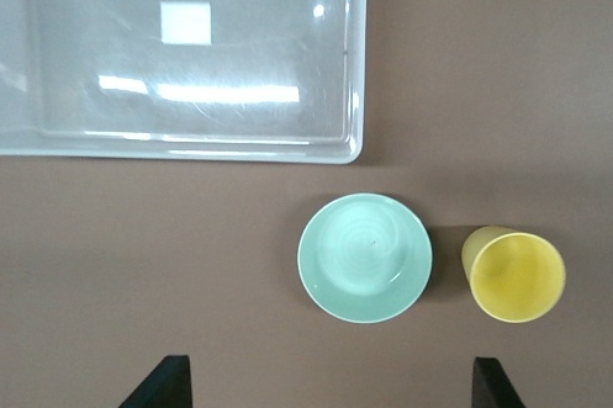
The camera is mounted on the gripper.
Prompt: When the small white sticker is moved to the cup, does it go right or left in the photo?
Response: right

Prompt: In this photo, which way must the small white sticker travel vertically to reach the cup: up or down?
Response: down

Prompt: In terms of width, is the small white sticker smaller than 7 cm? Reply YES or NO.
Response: YES.

